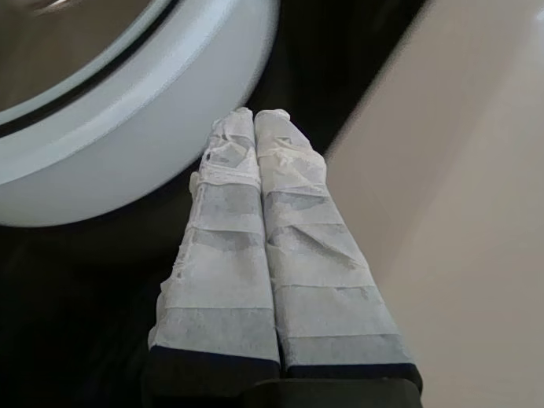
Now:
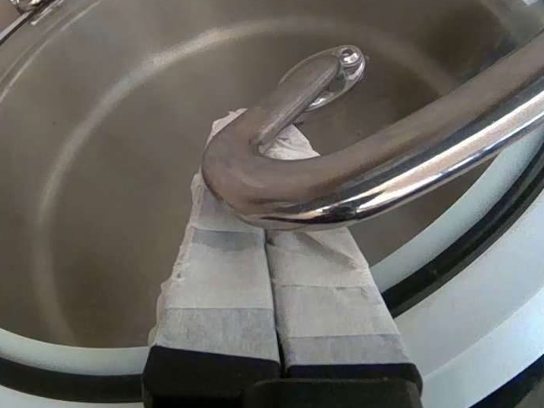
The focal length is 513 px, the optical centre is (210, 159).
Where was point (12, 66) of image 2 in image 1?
out of view
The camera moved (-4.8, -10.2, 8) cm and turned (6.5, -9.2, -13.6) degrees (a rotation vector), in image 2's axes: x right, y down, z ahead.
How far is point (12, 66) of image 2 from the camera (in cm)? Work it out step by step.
In image 1: out of view, so can't triangulate
Depth ≈ 33.9 cm
